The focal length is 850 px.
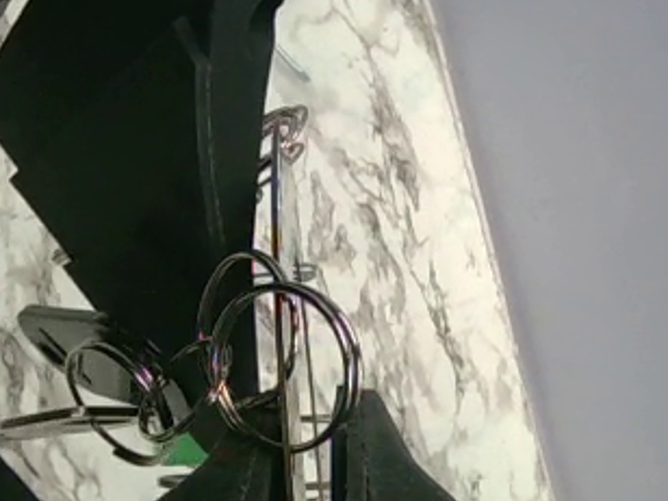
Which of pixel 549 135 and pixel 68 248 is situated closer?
pixel 68 248

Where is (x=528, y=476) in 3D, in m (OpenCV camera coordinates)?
(0.157, 0.182, 0.671)

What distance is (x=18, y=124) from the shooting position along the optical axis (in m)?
0.14

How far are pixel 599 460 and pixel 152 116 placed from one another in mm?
627

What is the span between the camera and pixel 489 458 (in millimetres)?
643

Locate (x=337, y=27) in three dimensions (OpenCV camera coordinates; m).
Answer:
(0.003, -0.163, 0.633)

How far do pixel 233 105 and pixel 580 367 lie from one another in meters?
0.60

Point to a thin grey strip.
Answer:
[283, 207]

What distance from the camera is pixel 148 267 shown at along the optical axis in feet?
0.45

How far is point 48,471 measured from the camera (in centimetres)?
42.5

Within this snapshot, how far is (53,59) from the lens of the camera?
5.00 inches

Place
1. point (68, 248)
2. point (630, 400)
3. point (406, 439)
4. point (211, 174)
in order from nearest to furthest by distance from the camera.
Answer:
point (211, 174) → point (68, 248) → point (406, 439) → point (630, 400)

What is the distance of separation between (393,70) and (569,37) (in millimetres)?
134

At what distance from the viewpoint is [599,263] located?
64.4 cm

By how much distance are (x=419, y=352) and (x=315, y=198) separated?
137mm

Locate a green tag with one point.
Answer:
[181,452]

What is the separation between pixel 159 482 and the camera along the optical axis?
0.42 m

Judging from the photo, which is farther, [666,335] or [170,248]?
[666,335]

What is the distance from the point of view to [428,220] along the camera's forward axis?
0.66 m
